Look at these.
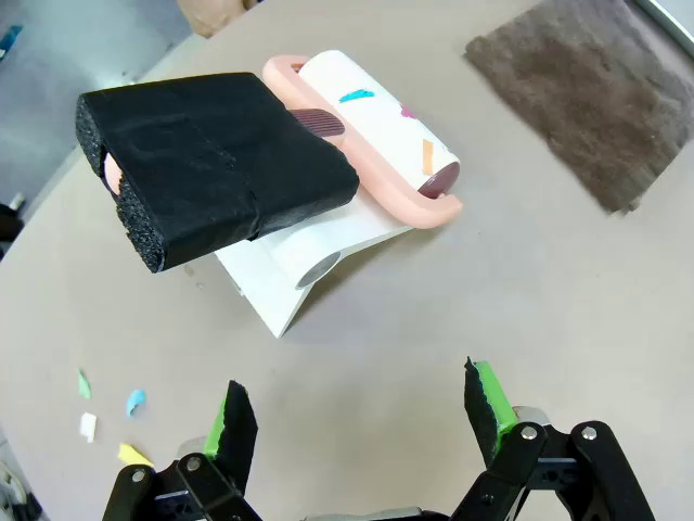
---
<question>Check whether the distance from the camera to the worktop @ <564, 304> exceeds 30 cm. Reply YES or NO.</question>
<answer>NO</answer>
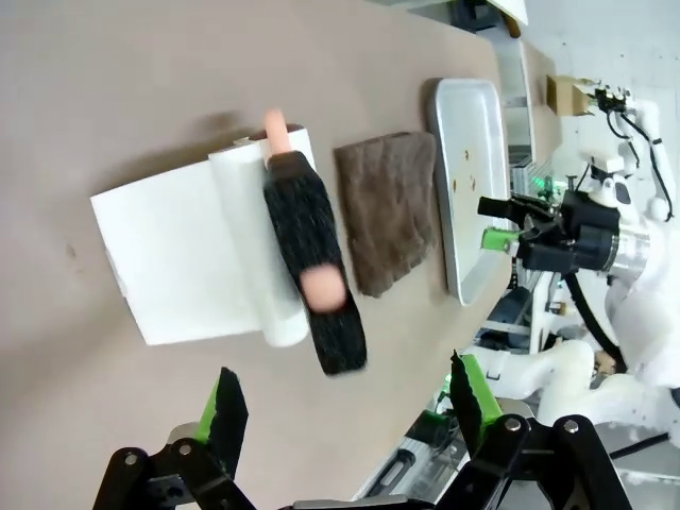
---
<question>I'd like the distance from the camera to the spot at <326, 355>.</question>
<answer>14.9 cm</answer>
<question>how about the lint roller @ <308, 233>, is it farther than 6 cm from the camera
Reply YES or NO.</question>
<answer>YES</answer>
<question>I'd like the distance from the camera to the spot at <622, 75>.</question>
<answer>249.8 cm</answer>
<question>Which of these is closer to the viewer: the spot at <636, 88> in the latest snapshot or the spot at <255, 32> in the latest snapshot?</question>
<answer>the spot at <255, 32> in the latest snapshot</answer>
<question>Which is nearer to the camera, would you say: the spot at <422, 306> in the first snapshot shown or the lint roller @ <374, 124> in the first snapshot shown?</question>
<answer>the lint roller @ <374, 124> in the first snapshot shown</answer>
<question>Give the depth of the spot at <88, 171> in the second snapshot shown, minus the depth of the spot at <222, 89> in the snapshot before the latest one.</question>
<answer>4.5 cm</answer>
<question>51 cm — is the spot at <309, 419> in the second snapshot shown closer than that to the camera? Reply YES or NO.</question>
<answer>YES</answer>
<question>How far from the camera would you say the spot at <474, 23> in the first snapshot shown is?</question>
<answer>25.1 cm</answer>
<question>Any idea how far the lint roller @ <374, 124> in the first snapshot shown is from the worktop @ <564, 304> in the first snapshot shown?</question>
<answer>16.0 cm</answer>
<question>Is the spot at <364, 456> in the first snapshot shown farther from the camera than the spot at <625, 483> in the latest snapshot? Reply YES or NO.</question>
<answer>NO</answer>
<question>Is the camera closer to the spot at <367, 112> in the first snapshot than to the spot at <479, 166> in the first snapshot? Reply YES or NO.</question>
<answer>YES</answer>
